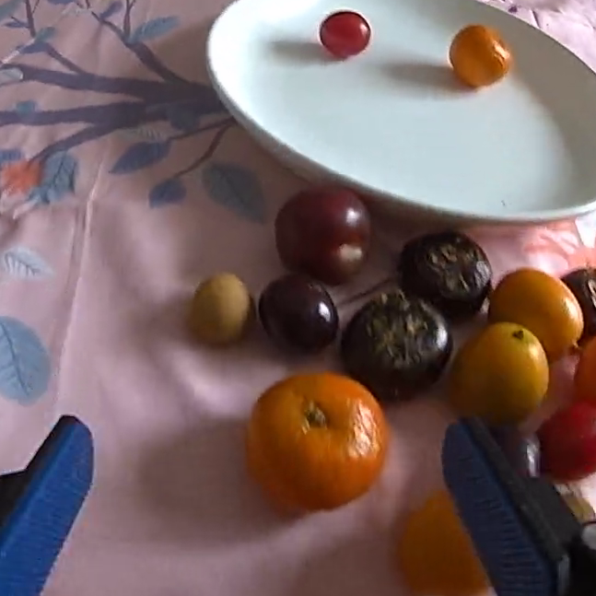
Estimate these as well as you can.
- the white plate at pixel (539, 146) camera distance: 30 cm
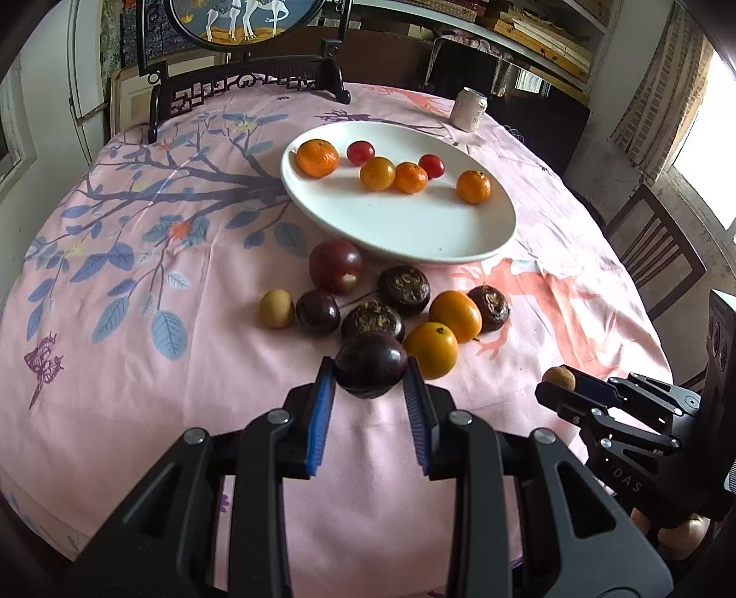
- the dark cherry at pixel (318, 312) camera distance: 18 cm
